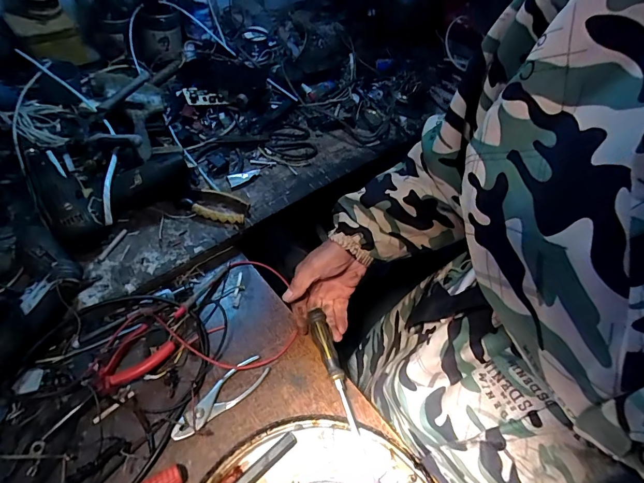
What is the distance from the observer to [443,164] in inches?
16.37

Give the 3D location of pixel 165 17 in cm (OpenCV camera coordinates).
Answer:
(-32.0, -45.7, 77.6)

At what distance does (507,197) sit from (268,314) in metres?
0.37

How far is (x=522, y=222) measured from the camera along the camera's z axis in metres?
0.25

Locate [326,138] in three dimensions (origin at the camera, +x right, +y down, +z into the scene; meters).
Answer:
(0.010, -0.209, 0.766)

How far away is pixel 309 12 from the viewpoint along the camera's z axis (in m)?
0.96

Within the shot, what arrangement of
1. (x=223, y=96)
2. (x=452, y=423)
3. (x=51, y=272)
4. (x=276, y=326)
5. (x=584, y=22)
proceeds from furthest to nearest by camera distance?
(x=223, y=96) > (x=276, y=326) > (x=51, y=272) > (x=452, y=423) > (x=584, y=22)

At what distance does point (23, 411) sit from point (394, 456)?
41.1 centimetres

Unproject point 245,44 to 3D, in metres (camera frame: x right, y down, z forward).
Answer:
(-0.170, -0.438, 0.844)

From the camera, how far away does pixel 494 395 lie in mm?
356

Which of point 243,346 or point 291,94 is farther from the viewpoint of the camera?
point 291,94

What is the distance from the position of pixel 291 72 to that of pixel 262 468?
2.403 feet

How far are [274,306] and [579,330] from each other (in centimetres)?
40.0

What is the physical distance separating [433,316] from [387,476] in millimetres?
182

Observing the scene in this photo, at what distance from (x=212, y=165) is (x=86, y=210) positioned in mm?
203

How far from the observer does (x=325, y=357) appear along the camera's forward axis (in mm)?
475

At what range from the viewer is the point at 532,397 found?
1.076 feet

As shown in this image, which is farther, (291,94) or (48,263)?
(291,94)

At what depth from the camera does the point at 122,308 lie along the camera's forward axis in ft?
1.63

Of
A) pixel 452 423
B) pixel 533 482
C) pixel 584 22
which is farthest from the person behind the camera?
pixel 452 423

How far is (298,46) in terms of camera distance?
0.88 metres

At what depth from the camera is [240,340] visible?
511 millimetres

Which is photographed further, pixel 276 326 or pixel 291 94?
pixel 291 94
